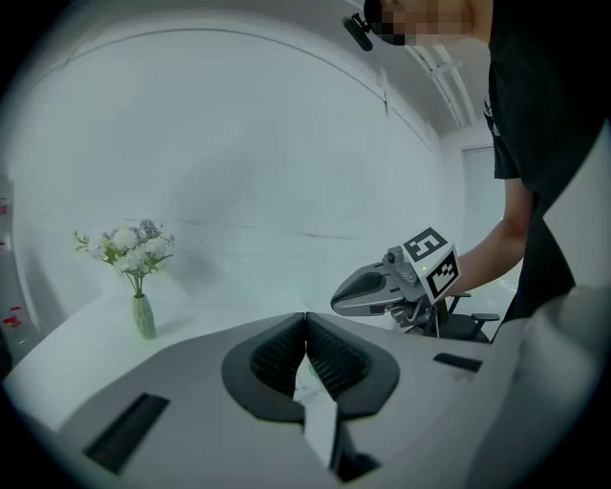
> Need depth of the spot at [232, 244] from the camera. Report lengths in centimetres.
About 53.6 cm.
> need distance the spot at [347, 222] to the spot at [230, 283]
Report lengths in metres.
Around 0.652 m.
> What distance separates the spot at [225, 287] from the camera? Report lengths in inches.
I'd estimate 21.2 in.
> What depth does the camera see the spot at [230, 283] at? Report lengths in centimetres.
It's about 54.6 cm away.
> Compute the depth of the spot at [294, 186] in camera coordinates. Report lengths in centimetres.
About 62.4 cm from the camera.
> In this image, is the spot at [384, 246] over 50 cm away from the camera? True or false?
True
